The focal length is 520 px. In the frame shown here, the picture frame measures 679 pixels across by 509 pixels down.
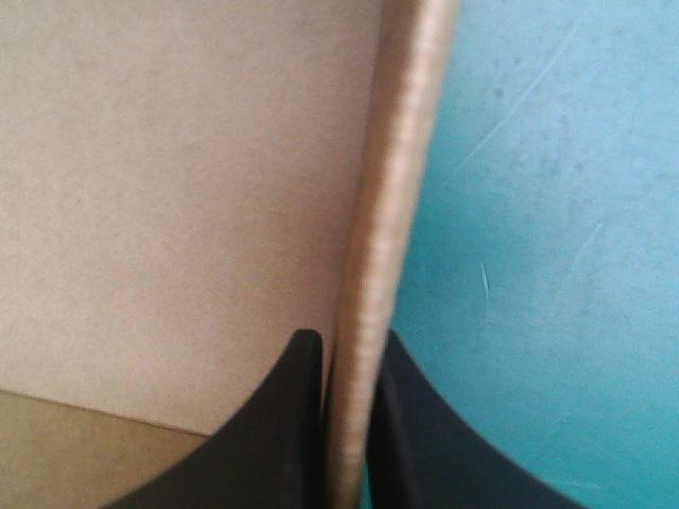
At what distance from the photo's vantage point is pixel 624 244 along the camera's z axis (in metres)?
0.152

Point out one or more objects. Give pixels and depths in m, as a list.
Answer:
- teal-green counter (552, 212): 0.152 m

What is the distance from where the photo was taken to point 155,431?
7.19 inches

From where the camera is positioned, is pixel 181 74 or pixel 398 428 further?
pixel 181 74

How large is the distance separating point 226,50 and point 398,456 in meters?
0.121

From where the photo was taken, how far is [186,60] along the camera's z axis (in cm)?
15.3

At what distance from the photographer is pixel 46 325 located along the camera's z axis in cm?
18.1

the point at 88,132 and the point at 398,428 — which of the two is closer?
the point at 398,428

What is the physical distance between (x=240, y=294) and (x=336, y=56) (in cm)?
7.9

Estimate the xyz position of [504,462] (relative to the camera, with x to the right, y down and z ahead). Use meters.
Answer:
(0.022, 0.031, 0.071)

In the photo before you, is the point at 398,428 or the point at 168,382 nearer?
the point at 398,428

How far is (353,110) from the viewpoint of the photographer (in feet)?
0.491

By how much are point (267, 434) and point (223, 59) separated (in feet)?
0.365

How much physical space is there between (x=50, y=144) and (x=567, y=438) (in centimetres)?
18.7

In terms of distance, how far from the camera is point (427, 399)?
88 millimetres

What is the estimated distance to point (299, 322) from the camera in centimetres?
16.7

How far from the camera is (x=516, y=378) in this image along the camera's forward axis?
6.53 inches

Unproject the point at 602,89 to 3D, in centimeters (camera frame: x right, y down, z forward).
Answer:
(7.1, -3.8, 14.3)
